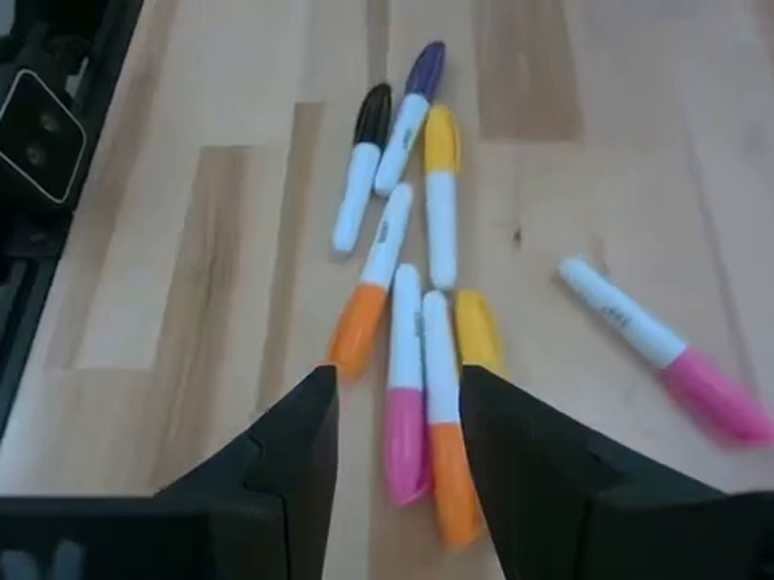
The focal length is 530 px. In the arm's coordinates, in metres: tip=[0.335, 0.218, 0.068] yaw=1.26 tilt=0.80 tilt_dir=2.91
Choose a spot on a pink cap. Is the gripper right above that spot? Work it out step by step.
Pink cap: pixel (718, 400)
Spot straight below the gripper: (398, 439)
Offset right in the picture ≈ 0.106 m
Offset up in the picture ≈ 0.011 m
Picture right, in the arm's axes = (cos(yaw), sin(yaw)) = (cos(1.26), sin(1.26)) = (0.306, 0.952)
Picture up, in the arm's axes = (-sin(yaw), cos(yaw)) = (-0.952, 0.306)
Move = offset right · picture right + offset up · picture up = 0.106 · (0.306, 0.952) + 0.011 · (-0.952, 0.306) = (0.022, 0.104) m
New position = tip + move = (0.335, 0.218) + (0.022, 0.104) = (0.357, 0.322) m
Distance to move = √(0.022² + 0.104²) = 0.106 m
Lined up (within 0.02 m)? 0.106 ≥ 0.02, so no
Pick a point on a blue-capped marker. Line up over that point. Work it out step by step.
Blue-capped marker: pixel (423, 79)
Spot straight below the gripper: (398, 439)
Offset right in the picture ≈ 0.017 m
Offset up in the picture ≈ 0.162 m
Picture right, in the arm's axes = (cos(yaw), sin(yaw)) = (cos(1.26), sin(1.26)) = (0.306, 0.952)
Picture up, in the arm's axes = (-sin(yaw), cos(yaw)) = (-0.952, 0.306)
Move = offset right · picture right + offset up · picture up = 0.017 · (0.306, 0.952) + 0.162 · (-0.952, 0.306) = (-0.149, 0.066) m
New position = tip + move = (0.335, 0.218) + (-0.149, 0.066) = (0.186, 0.284) m
Distance to move = √((-0.149)² + 0.066²) = 0.163 m
Already lined up (within 0.02 m)? 0.163 ≥ 0.02, so no
